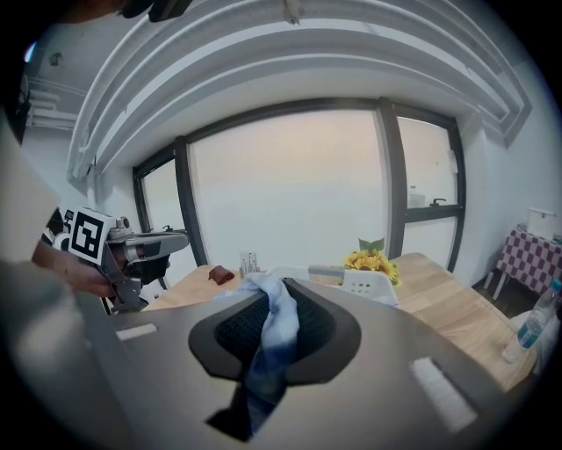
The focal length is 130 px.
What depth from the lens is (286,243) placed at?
1.032 meters

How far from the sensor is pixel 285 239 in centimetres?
102.5

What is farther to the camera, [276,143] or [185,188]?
[185,188]

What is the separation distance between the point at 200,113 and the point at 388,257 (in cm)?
176.9

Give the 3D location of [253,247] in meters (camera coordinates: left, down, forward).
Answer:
(0.238, 0.197, 1.083)

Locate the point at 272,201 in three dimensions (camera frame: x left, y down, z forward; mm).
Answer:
(69, -163, 975)

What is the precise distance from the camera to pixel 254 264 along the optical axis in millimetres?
621

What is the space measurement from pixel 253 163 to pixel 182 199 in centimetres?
69.3

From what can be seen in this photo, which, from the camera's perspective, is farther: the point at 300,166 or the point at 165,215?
the point at 165,215

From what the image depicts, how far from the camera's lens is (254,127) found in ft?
2.861

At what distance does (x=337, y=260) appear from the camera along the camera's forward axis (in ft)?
3.283

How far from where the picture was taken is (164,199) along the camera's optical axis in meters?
1.111

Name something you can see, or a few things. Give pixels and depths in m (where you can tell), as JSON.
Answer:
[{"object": "basket", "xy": [370, 282], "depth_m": 0.232}, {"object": "cloth", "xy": [267, 329]}, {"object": "water bottle", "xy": [531, 329]}]

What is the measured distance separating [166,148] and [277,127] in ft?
3.506

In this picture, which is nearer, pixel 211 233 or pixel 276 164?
pixel 276 164

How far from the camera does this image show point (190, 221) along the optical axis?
102.4 centimetres

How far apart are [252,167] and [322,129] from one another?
0.582 metres

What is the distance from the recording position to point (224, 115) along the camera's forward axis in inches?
30.49
